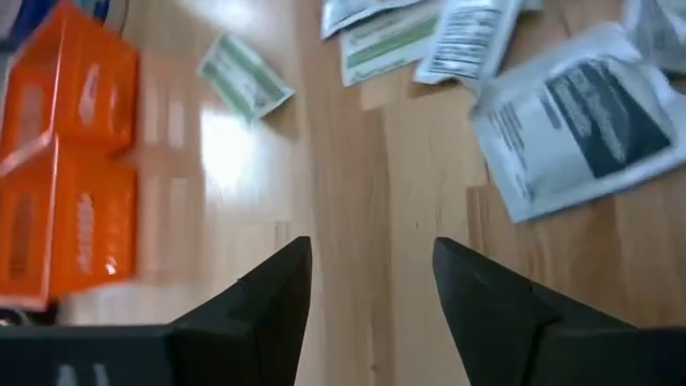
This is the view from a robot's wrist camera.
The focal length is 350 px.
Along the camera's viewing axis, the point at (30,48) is 29.8 cm out.
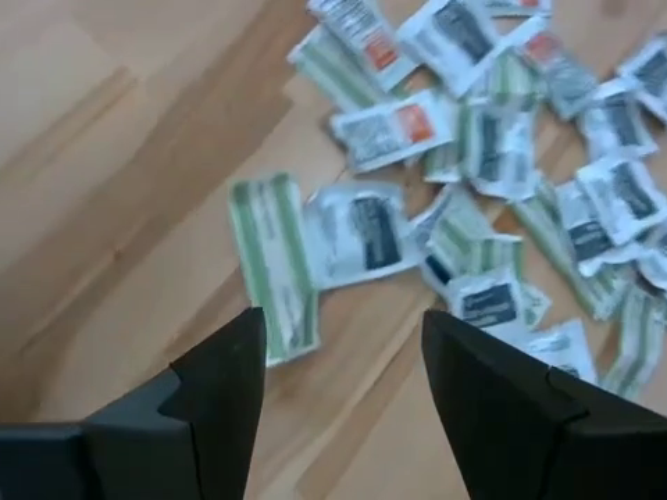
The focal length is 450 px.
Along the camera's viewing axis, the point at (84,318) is 17.8 cm out.
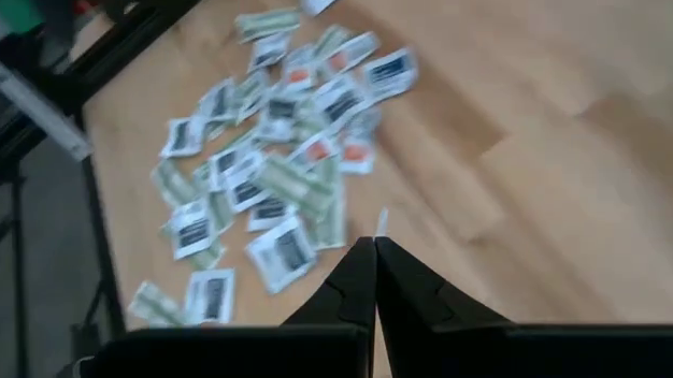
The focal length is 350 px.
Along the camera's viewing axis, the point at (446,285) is 7.1 cm out.
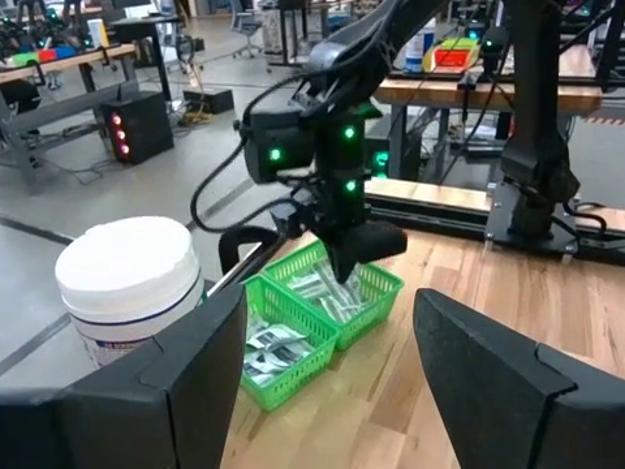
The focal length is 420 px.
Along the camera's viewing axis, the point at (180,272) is 31.7 cm out.
